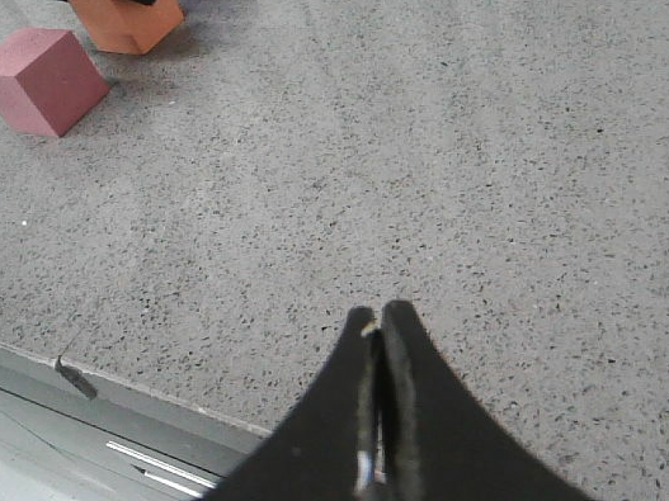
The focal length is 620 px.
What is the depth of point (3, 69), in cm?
45.8
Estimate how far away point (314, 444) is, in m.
0.071
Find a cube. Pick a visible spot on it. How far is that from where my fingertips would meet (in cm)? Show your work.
Where the fingertips would meet: pixel (394, 353), depth ≈ 11.7 cm
Cube: pixel (39, 79), depth ≈ 46.3 cm
Forward = object depth - fingertip depth = 46.3 - 11.7 = 34.6 cm
Right of the fingertips ≈ -25.1 cm
Down from the fingertips ≈ -10.7 cm
Distance = sqrt(forward^2 + right^2 + down^2) = sqrt(34.6^2 + (-25.1)^2 + (-10.7)^2) = 44.1 cm
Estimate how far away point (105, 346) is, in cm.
33.0
